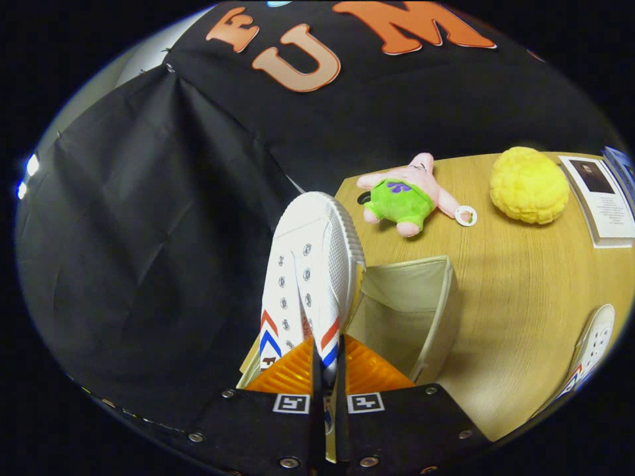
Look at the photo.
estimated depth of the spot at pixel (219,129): 80.7 cm
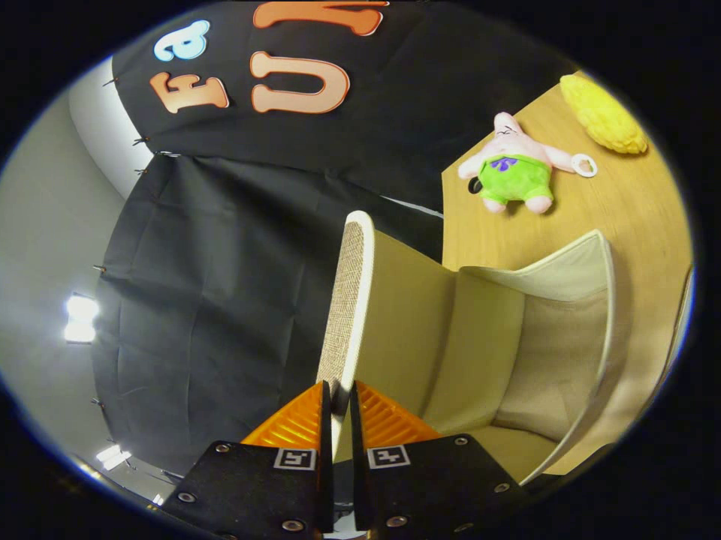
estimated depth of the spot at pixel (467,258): 58.9 cm
